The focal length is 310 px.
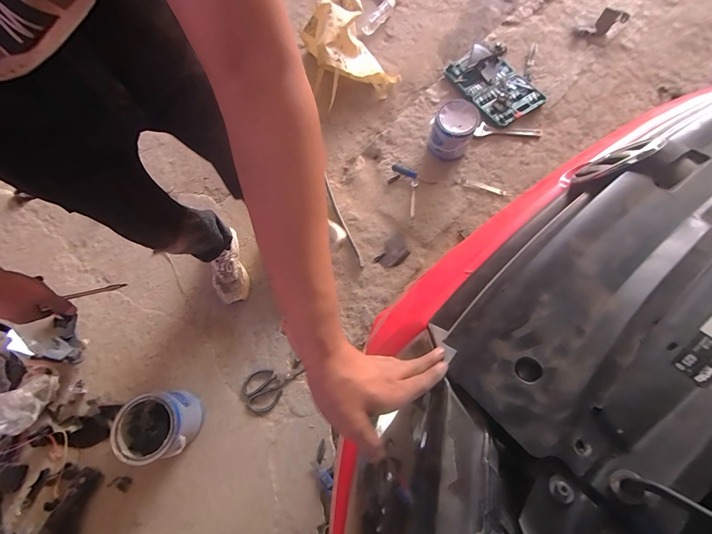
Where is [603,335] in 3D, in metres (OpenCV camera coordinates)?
(0.259, 0.072, 0.322)

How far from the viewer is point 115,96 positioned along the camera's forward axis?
416 mm

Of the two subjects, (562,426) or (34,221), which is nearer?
(562,426)

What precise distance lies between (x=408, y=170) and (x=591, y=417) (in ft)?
3.523

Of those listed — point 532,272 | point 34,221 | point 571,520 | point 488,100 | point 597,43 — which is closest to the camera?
point 571,520

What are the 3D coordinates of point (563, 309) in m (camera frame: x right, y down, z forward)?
(0.233, 0.047, 0.345)

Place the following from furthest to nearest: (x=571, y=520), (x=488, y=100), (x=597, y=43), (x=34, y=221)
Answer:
(x=597, y=43) > (x=488, y=100) > (x=34, y=221) > (x=571, y=520)

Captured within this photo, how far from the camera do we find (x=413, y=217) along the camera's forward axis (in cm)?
115.0

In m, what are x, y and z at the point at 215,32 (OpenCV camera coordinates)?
(-0.094, -0.157, 0.206)

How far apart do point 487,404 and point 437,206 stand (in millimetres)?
959

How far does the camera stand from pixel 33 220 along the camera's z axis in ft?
3.576

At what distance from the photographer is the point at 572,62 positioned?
147.7cm

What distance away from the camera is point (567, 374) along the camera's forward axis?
0.311 metres

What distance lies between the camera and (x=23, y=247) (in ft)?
3.605

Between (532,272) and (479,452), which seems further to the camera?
(532,272)

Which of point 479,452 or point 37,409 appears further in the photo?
point 37,409

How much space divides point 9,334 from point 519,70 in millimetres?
2131

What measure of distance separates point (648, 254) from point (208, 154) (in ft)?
2.359

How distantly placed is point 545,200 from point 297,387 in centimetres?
81.8

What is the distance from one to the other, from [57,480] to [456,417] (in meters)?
1.126

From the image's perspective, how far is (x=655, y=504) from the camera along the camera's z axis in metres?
0.235

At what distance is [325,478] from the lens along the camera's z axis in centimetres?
86.8

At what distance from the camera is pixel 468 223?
115.5 cm
